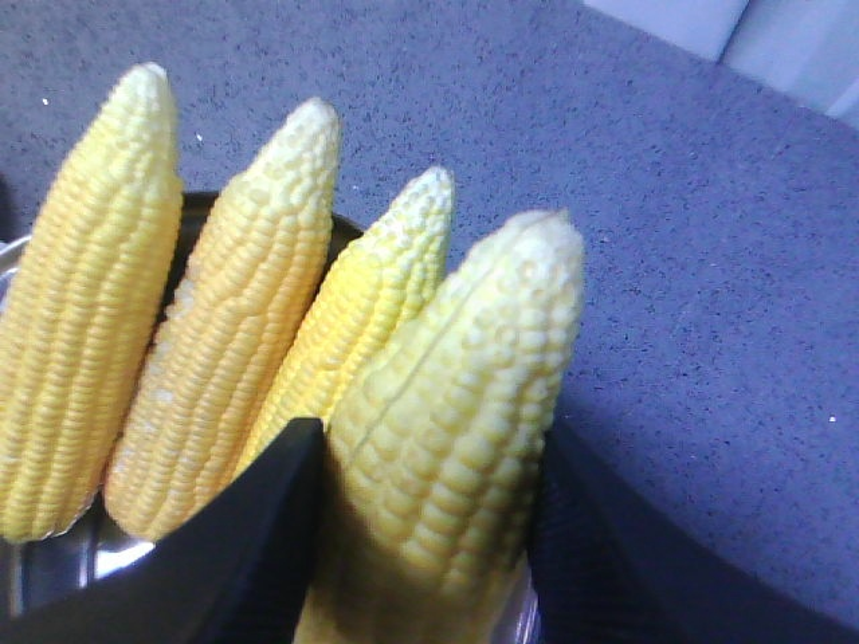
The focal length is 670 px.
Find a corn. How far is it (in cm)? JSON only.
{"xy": [443, 416], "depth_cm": 9.7}
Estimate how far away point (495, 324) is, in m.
0.096
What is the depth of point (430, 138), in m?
0.435
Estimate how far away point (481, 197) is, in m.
0.415
